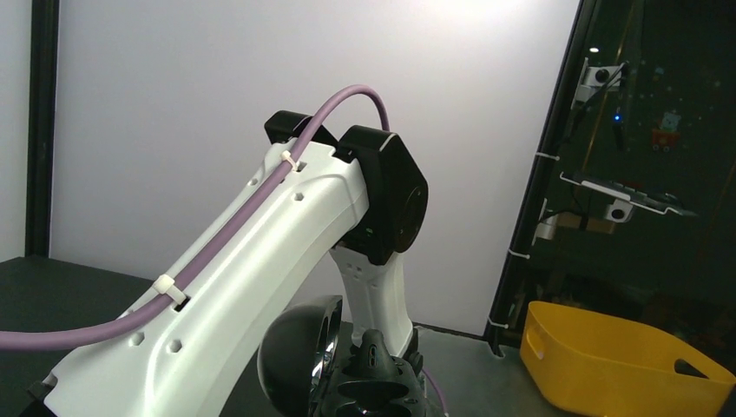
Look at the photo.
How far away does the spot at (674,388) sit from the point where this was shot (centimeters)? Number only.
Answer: 59.3
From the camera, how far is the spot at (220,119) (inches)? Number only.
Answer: 29.4
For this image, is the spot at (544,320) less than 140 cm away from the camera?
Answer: yes
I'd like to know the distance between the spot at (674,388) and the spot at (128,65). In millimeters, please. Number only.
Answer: 1119
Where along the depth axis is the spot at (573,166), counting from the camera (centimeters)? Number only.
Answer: 74.3
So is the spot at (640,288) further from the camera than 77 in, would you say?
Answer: no
